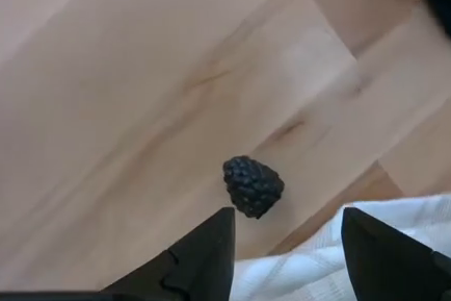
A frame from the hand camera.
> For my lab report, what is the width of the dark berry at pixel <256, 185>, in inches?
I'd say 1.0 inches.
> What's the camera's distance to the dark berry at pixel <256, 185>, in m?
It's about 0.140 meters away.
